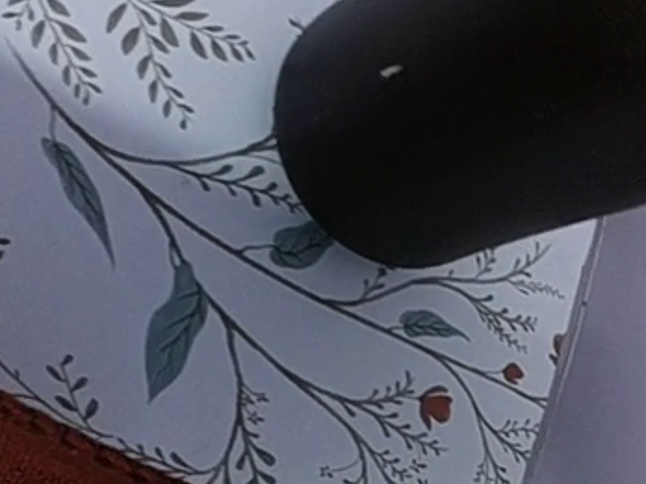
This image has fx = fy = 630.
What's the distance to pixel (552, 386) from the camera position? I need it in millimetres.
258 millimetres
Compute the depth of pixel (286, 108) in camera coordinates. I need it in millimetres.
192 millimetres
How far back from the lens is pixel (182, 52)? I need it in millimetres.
193 millimetres
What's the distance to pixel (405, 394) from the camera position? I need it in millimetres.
214 millimetres
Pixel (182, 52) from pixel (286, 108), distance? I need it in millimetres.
39 millimetres
